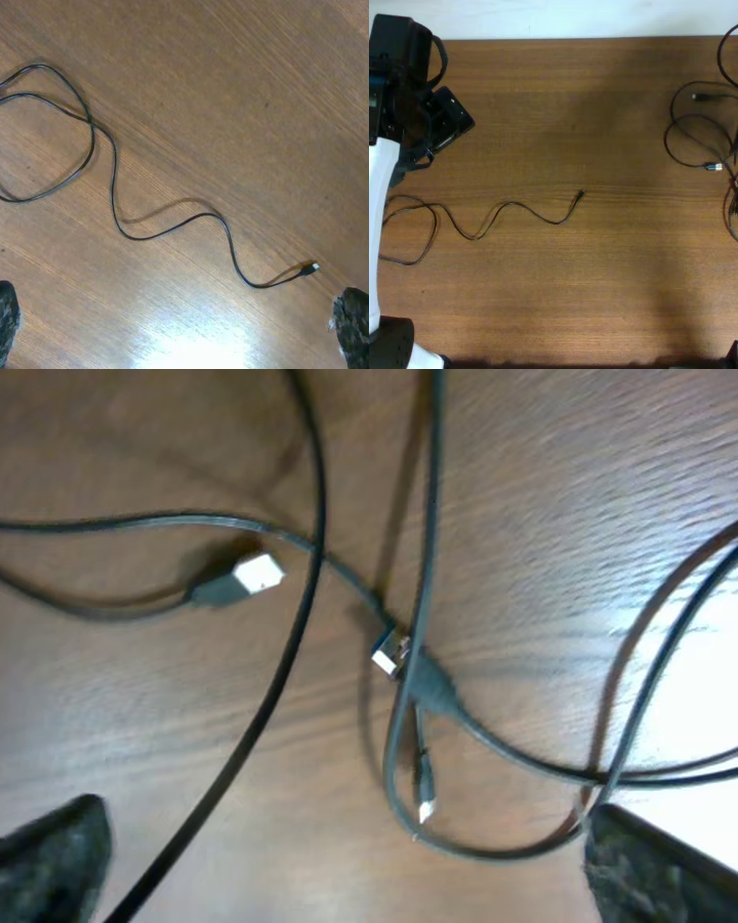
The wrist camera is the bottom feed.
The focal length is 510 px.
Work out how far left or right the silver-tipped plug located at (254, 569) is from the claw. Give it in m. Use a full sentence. In the left-right direction, the silver-tipped plug located at (254, 569) is displaced from the claw by 0.033 m left.
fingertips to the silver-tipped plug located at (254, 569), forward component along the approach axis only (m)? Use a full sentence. The fingertips would draw even with the silver-tipped plug located at (254, 569) after a forward move of 0.092 m.
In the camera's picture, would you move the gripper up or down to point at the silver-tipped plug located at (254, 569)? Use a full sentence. In the gripper's camera frame, the direction toward the silver-tipped plug located at (254, 569) is up.
